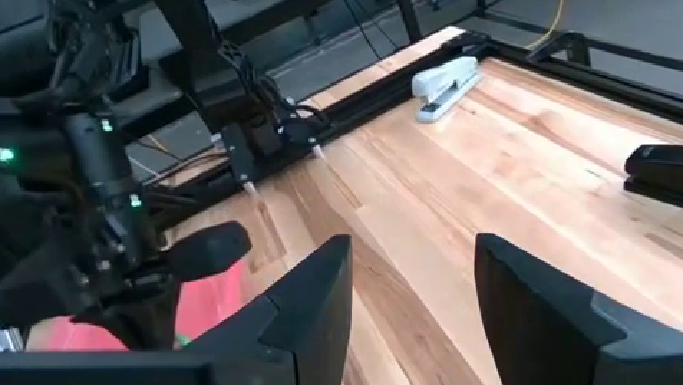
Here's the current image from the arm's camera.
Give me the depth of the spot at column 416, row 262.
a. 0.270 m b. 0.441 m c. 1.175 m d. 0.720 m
b.
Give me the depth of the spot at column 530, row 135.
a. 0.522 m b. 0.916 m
a.
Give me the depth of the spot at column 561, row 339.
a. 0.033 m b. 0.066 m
b.
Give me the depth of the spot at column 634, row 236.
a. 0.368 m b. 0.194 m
a.
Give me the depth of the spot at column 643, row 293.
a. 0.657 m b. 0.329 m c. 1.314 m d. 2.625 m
b.
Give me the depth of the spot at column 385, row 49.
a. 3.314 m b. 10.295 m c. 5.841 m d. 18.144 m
a.
